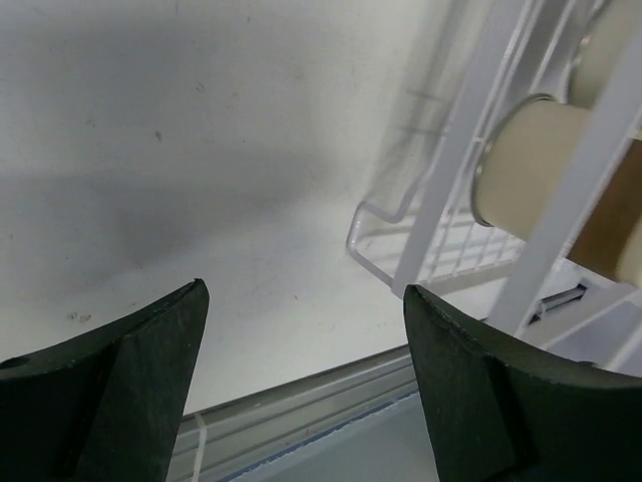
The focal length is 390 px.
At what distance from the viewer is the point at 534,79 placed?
20.5 cm

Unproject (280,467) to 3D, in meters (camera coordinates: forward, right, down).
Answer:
(0.328, -0.033, 0.188)

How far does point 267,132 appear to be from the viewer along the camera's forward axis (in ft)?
0.572

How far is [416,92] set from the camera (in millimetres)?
217

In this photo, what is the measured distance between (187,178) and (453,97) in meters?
0.168

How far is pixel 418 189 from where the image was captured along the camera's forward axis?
0.839 ft

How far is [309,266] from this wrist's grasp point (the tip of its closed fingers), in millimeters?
84

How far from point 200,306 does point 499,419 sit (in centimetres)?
10.6

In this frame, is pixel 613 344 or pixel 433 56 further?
pixel 613 344

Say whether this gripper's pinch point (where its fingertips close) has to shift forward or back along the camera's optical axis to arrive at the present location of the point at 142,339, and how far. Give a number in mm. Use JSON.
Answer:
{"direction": "back", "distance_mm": 52}

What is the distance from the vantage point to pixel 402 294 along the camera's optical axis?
0.208 metres

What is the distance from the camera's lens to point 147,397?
101 millimetres

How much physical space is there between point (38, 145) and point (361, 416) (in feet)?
1.120

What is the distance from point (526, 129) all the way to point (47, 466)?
0.217 m

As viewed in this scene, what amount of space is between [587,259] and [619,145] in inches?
2.71

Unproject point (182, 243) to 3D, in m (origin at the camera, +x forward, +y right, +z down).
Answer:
(0.175, -0.061, 0.000)

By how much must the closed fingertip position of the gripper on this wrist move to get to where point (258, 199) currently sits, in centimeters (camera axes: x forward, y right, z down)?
(3.9, -2.3, -3.9)

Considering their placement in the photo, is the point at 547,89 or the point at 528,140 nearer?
the point at 528,140

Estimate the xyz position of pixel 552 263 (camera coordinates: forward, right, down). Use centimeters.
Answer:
(14.8, 8.9, 0.8)

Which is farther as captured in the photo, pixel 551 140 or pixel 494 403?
pixel 551 140

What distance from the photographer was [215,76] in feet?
0.489

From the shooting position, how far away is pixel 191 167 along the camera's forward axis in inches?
6.34

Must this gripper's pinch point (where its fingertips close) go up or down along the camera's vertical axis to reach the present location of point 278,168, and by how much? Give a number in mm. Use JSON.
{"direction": "up", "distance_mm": 53}

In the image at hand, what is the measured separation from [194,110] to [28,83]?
5.2cm

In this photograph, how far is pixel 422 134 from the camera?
237 millimetres

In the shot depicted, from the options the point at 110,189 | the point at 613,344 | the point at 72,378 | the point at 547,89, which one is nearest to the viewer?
the point at 72,378

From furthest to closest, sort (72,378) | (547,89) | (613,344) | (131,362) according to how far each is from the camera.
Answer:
(613,344), (547,89), (131,362), (72,378)
